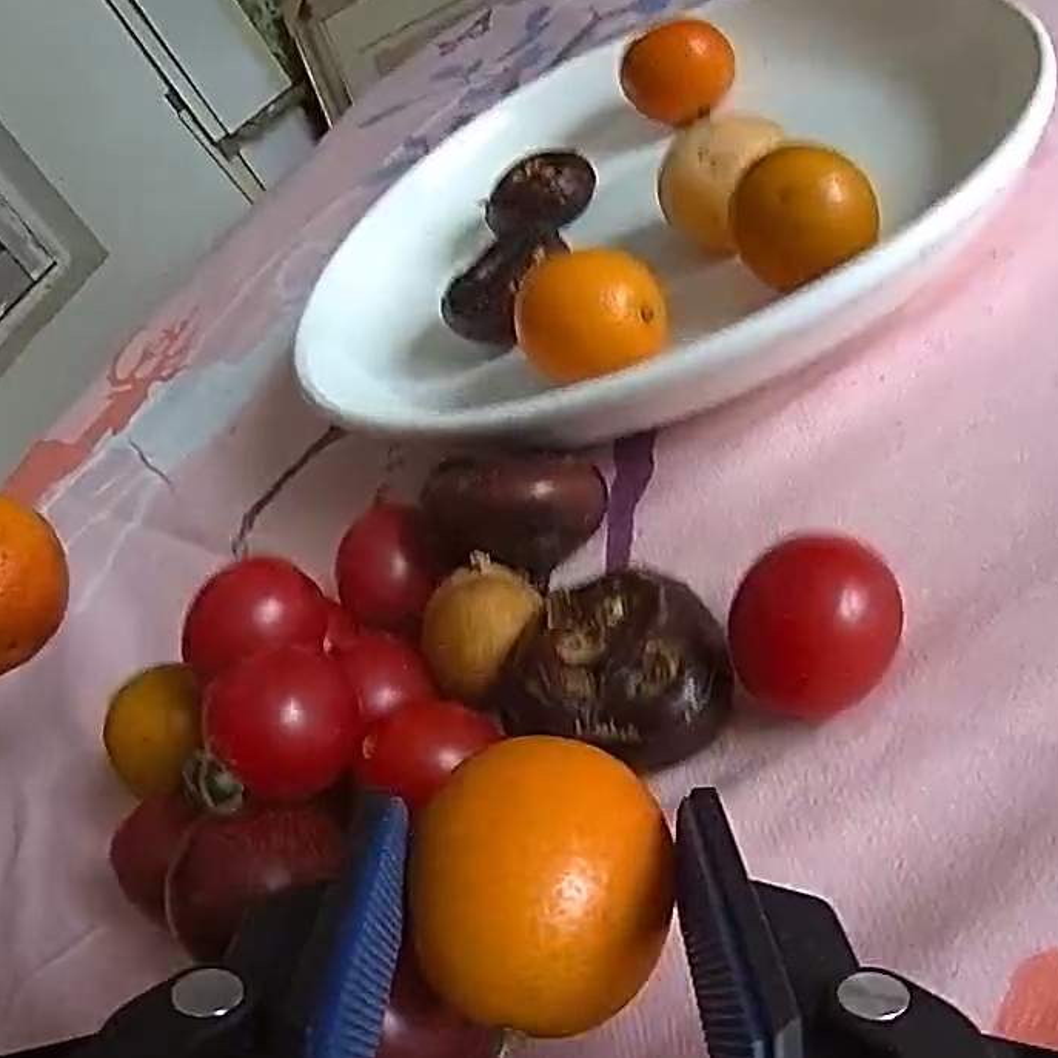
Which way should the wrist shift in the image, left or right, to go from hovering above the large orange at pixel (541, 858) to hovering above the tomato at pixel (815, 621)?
right
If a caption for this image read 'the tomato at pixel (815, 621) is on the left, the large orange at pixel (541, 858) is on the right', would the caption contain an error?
yes
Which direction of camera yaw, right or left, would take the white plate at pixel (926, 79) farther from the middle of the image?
left
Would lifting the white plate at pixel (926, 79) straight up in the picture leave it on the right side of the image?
yes
